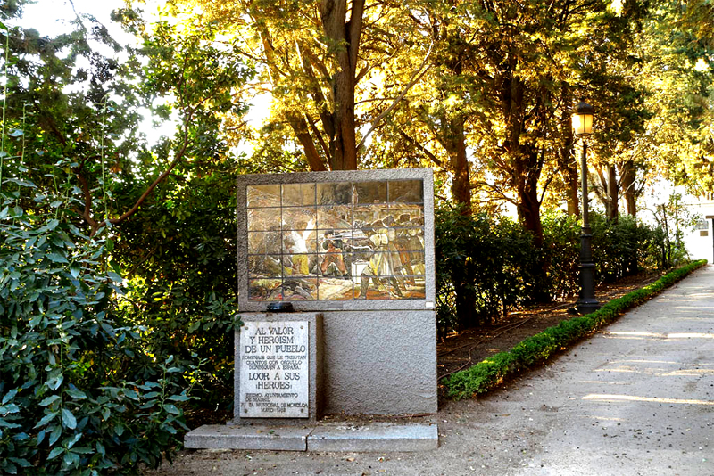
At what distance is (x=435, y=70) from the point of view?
35.7 ft

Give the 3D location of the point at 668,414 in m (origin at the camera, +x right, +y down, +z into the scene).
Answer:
(3.12, 1.77, 6.29)

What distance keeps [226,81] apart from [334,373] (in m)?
3.31

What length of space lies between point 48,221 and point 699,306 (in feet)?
48.4

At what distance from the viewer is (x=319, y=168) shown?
34.6 ft

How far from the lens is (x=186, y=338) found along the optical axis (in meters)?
6.65

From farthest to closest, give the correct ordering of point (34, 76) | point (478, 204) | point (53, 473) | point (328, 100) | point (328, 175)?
point (478, 204) → point (328, 100) → point (328, 175) → point (34, 76) → point (53, 473)

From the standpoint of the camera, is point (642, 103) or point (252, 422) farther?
point (642, 103)

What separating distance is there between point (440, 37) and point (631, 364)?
20.0ft

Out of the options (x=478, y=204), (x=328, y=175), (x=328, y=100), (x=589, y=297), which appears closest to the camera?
(x=328, y=175)

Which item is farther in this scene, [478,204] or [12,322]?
[478,204]

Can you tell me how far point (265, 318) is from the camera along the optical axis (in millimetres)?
6195

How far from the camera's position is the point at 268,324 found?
20.2 ft

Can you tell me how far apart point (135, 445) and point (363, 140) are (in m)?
7.37

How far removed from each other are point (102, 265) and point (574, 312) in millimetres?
10106

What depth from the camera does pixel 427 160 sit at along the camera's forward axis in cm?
1414

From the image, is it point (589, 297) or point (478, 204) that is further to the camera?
point (478, 204)

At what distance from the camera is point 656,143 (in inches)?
951

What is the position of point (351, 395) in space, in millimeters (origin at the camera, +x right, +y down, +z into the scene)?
(-59, 1589, 6336)

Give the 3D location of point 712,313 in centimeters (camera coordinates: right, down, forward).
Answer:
(762, 162, 1346)

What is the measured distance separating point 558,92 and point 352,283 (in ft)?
25.6

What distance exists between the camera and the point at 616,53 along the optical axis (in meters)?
14.3

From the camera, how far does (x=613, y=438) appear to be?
5629 millimetres
